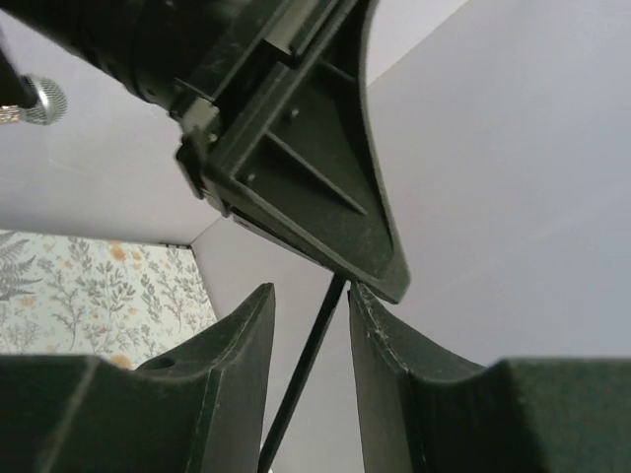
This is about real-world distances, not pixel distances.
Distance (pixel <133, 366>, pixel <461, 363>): 26.3 inches
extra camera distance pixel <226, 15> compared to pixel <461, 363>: 2.2 inches
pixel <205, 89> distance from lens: 4.5 inches
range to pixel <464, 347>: 23.9 inches
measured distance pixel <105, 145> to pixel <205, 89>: 21.3 inches
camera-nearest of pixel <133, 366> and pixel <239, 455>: Pixel <239, 455>
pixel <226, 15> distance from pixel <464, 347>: 23.5 inches
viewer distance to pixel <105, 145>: 22.3 inches
